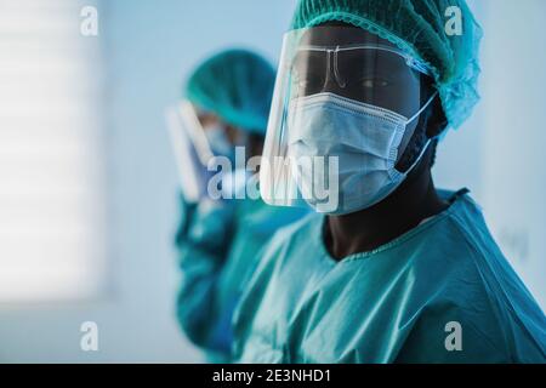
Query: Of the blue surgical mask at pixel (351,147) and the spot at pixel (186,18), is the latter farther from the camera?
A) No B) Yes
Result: B
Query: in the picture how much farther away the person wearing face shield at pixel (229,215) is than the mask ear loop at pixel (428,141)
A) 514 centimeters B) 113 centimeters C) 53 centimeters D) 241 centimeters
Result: C
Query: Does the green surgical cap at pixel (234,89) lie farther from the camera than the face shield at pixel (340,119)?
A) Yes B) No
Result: A
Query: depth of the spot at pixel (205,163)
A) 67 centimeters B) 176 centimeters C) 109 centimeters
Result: B
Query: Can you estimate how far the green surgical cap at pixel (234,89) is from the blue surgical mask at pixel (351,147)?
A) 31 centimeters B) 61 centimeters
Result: B
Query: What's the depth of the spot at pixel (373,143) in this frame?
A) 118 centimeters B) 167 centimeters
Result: A
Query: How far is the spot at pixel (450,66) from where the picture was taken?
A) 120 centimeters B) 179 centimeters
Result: A
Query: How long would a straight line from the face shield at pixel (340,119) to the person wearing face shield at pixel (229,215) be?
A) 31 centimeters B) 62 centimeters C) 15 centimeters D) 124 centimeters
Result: B
